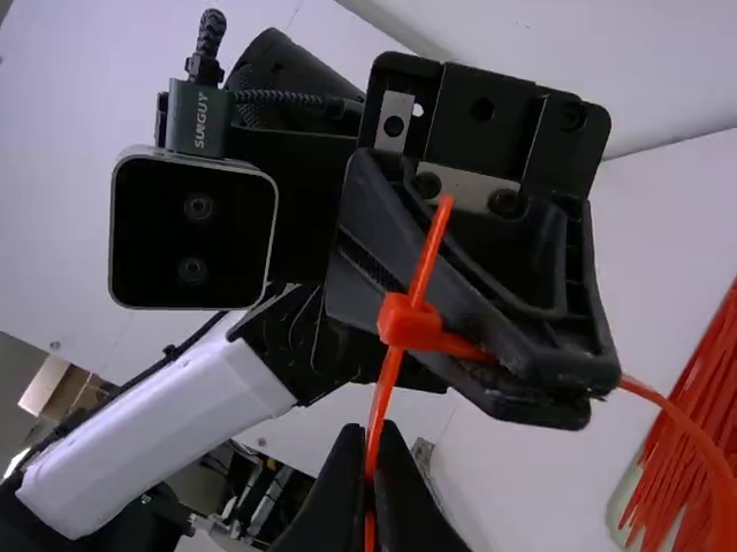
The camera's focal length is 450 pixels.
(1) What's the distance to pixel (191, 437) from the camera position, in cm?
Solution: about 25.4 cm
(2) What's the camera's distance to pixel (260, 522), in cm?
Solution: about 159.9 cm
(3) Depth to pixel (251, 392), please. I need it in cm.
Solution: about 23.8 cm
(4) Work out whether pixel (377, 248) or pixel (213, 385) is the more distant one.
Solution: pixel (213, 385)
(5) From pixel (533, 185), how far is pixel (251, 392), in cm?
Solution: about 17.9 cm
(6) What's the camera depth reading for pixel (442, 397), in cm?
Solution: about 85.1 cm
